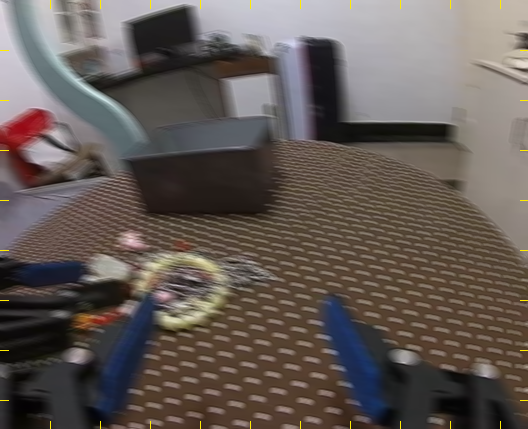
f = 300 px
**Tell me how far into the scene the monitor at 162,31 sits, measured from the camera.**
175 centimeters.

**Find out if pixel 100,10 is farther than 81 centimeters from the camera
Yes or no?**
Yes.

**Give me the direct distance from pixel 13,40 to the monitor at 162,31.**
107 centimeters.

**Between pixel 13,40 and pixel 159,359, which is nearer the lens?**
Pixel 159,359.

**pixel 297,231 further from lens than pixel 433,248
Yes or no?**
Yes.

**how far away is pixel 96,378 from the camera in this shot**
6 centimeters.

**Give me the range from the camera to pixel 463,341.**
14 centimeters.

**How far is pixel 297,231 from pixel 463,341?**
16 centimeters.

